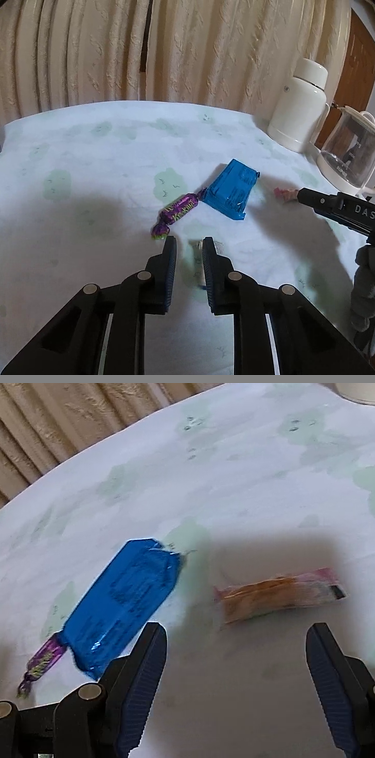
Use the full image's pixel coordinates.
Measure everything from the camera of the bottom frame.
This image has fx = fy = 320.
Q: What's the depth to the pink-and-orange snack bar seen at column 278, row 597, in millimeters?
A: 146 mm
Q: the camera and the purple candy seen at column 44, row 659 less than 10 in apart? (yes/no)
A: yes
